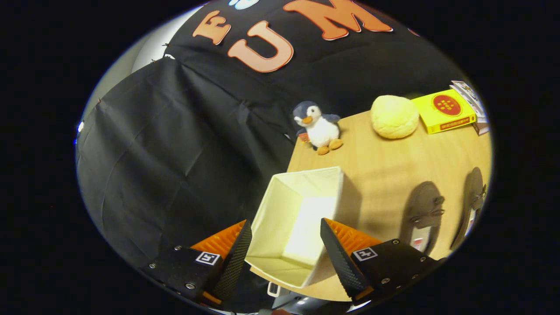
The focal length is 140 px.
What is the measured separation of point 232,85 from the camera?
713mm

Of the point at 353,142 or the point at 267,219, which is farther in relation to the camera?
the point at 353,142

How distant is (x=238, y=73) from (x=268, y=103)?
0.29 metres

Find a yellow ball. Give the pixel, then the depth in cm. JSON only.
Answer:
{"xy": [394, 117], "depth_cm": 27.8}

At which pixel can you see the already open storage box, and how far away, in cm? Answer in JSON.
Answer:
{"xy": [302, 219], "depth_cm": 40.6}

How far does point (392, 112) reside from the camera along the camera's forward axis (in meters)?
0.28

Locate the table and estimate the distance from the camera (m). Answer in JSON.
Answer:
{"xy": [385, 162], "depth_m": 0.334}

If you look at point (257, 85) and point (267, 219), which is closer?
point (267, 219)

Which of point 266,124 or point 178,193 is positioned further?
point 266,124

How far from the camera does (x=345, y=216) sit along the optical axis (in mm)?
223

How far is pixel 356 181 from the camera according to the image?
37.1cm

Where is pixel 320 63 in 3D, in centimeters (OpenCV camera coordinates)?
(15.2, -48.6, 45.2)

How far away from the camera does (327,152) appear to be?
0.52 metres

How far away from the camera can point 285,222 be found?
37.7 cm

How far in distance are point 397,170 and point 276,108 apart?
76.9 cm

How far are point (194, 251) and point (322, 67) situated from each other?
28.06 inches

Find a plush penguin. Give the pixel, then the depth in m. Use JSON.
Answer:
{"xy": [318, 127], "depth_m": 0.470}

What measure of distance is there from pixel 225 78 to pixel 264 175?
756mm

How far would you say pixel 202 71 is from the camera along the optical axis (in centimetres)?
62.0

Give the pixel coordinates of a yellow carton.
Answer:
(442, 110)

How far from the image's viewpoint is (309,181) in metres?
0.32

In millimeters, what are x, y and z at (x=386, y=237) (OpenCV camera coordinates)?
(226, 189, 213)
